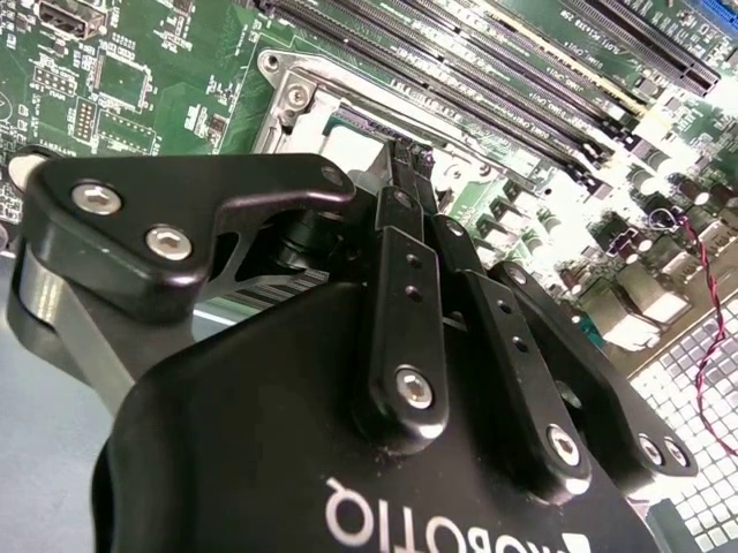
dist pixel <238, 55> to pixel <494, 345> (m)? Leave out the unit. 0.130
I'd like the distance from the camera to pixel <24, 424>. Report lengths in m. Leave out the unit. 0.148
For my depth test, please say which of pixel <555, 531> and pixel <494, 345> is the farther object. pixel <494, 345>
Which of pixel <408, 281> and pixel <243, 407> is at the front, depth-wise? pixel <243, 407>
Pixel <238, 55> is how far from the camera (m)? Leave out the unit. 0.156
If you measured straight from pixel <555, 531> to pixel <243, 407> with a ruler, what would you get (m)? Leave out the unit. 0.051
